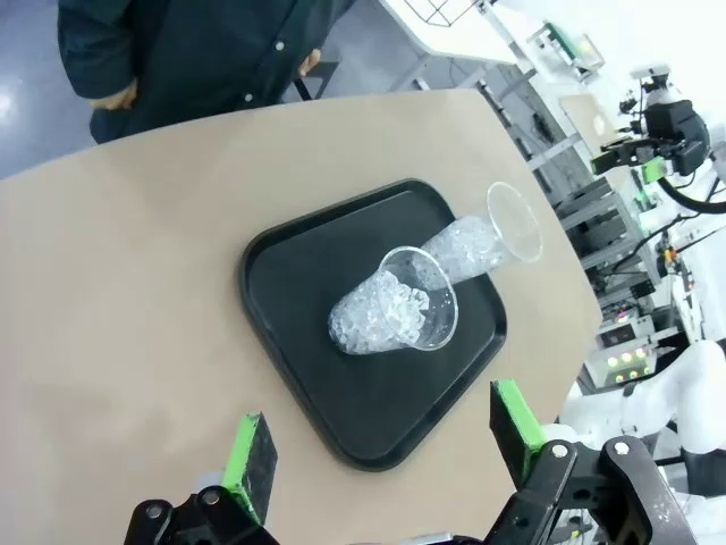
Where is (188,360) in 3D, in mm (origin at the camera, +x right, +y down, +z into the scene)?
(-147, 68, 320)

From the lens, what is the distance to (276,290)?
15.40 inches

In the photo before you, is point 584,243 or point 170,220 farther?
point 584,243

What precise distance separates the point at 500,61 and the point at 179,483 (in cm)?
122.9

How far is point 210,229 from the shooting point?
1.219ft

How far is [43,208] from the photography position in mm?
279

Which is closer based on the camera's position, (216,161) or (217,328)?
(217,328)

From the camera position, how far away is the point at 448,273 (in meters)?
0.458

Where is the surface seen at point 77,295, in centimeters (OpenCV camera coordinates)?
(-23.4, 1.4, 28.0)

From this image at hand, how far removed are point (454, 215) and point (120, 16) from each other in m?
0.511

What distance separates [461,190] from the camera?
63.3 cm

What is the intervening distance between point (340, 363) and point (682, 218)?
215.8 cm

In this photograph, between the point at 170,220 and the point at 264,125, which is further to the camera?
the point at 264,125

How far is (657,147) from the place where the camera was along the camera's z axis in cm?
39.2

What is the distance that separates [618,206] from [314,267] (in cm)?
203.3

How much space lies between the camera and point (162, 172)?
36.0 centimetres

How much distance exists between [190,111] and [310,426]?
1.509 ft

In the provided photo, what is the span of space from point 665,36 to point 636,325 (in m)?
2.238

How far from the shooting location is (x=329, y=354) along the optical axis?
0.400 meters

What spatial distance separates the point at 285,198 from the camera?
0.434 m

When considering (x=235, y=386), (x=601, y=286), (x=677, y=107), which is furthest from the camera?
(x=601, y=286)

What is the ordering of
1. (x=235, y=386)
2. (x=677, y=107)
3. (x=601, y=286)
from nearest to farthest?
1. (x=235, y=386)
2. (x=677, y=107)
3. (x=601, y=286)

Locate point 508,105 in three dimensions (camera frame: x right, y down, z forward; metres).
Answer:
(1.175, -1.412, 2.997)
